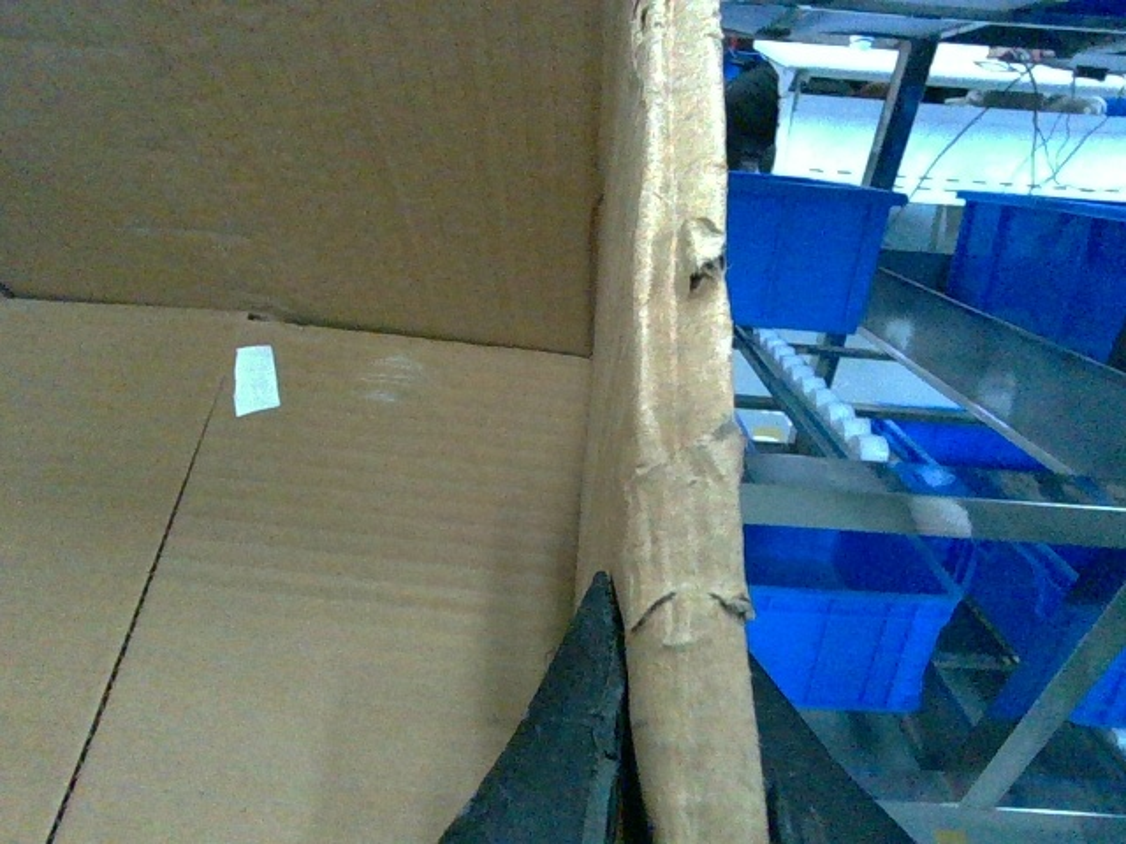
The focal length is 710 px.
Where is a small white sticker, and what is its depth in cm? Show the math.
Location: (257, 380)
Edge pixels: (234, 382), (277, 377)
Apparent span = √((277 − 234)² + (382 − 377)²) = 43 px
True span ≈ 1.8 cm
Distance from the camera = focal length × true span / apparent span = 710 × 1.8 / 43 = 29.7 cm
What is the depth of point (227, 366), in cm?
29.3
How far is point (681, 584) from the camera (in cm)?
7.2
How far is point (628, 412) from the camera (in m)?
0.09
